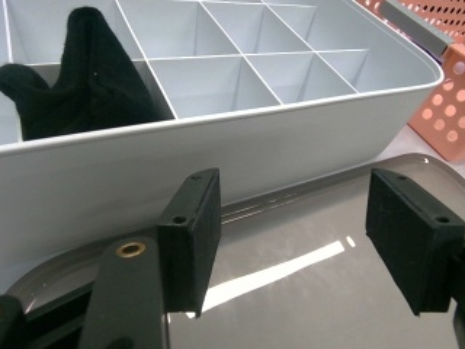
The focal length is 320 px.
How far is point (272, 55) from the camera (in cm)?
21.8
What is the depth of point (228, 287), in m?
0.160
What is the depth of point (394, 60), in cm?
24.5
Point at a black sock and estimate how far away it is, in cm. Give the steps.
Position in the image: (76, 80)
Endpoints: (20, 118), (128, 58)
Apparent size = sqrt((128 - 20)^2 + (118 - 58)^2) = 124 px
Real size: about 5.0 cm
Depth = focal length * real size / apparent size = 320 * 5.0 / 124 = 12.9 cm
